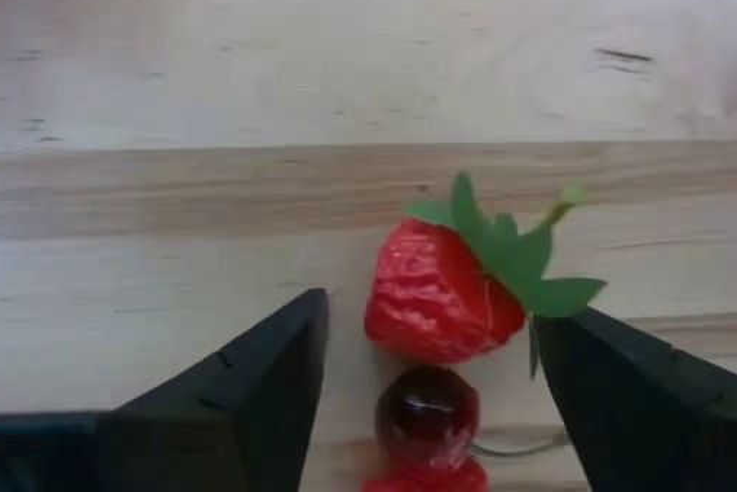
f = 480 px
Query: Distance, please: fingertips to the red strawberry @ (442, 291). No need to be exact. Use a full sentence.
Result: Measured from the fingertips, the red strawberry @ (442, 291) is 2 centimeters away.
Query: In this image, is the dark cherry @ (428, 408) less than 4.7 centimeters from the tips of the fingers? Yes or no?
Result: yes
